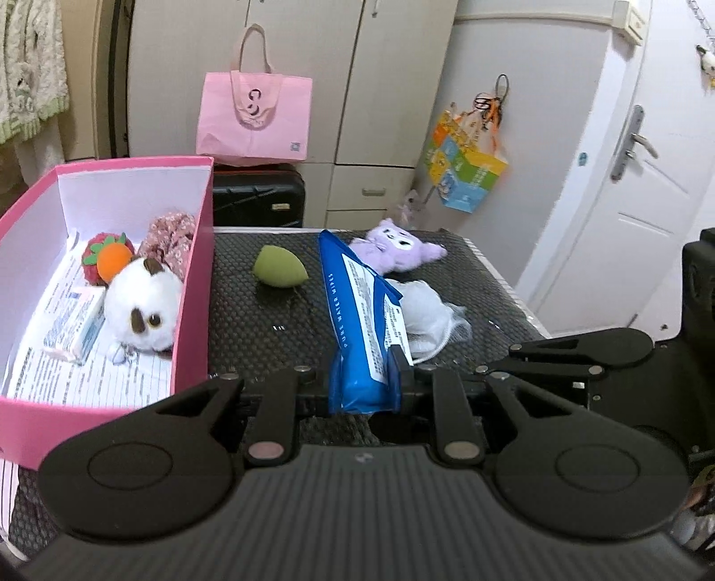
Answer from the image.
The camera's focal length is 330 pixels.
To end up at the white plush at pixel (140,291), should the green egg-shaped sponge be nudged left or right? left
In terms of the image's left and right, which way does the green egg-shaped sponge go to reach the pink box at pixel (90,198)? left
Looking at this image, is the green egg-shaped sponge too wide for a gripper whose fingers open to 5 centimetres? no
The pink box at pixel (90,198) won't move. To reach it, does the white plush go up or down in the image? up
